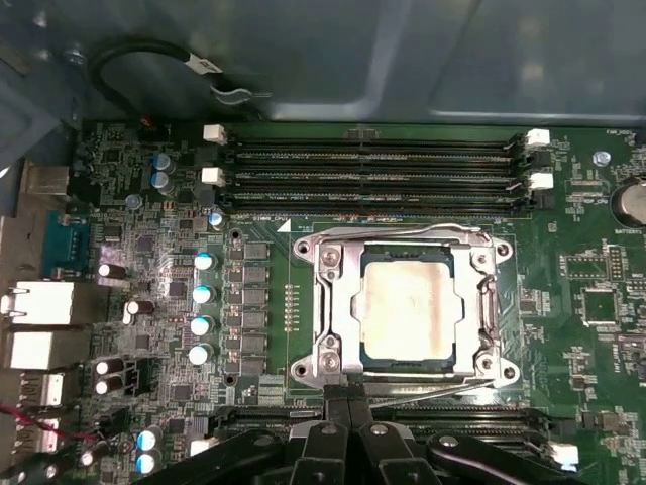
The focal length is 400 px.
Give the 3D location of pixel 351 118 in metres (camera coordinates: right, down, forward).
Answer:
(0.015, -0.063, 0.197)

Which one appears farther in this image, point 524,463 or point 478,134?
point 478,134

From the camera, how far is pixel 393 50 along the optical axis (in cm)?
14.5

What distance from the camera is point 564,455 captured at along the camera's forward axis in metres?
0.159

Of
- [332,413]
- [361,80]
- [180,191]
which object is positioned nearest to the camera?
[332,413]

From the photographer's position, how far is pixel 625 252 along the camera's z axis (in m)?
0.189

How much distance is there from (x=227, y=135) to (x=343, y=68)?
2.36 inches

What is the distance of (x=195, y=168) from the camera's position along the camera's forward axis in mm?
194

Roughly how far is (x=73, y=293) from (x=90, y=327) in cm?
2.9

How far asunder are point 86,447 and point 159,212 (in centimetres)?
10.6

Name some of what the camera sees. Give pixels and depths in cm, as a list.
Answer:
- cpu [406,306]: 17.7 cm
- lever [445,391]: 17.7 cm
- board [152,182]: 18.4 cm
- closed cover [474,265]: 18.2 cm

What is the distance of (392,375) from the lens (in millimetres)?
173

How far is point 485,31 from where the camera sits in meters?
0.134

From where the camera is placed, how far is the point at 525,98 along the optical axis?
0.579 feet

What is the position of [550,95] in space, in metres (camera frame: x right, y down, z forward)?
(0.101, -0.066, 0.174)

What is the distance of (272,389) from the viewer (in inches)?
7.04

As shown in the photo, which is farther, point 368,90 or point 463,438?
point 368,90

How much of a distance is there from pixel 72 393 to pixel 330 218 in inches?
5.38
